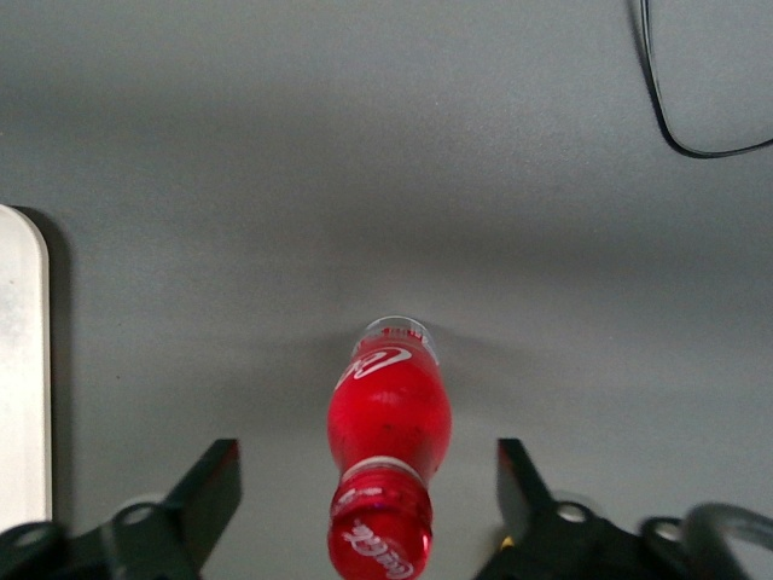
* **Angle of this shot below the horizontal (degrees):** 83
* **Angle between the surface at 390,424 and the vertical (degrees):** 11
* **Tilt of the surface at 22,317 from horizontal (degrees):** 1
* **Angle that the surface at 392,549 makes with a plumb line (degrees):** 82
